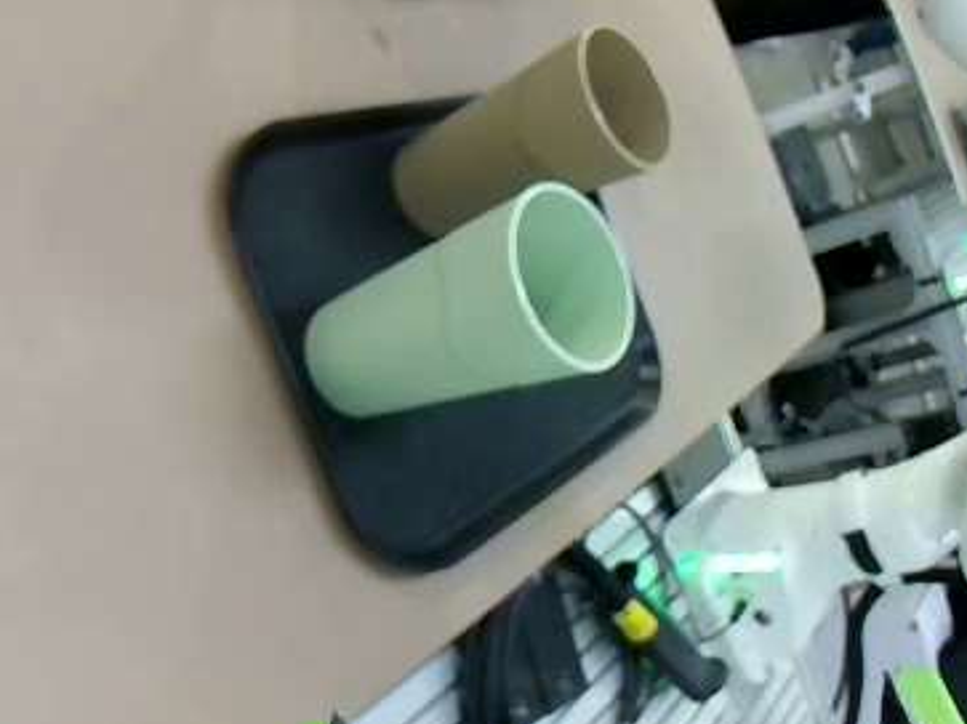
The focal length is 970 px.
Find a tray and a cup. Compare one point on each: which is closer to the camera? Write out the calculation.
Tray: pixel (427, 483), depth ~ 54.8 cm
Cup: pixel (582, 118), depth ~ 49.5 cm
Comparison: 49.5 < 54.8
Closer: cup
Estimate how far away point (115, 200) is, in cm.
42.8
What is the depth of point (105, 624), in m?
0.375
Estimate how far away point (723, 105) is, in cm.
100.8
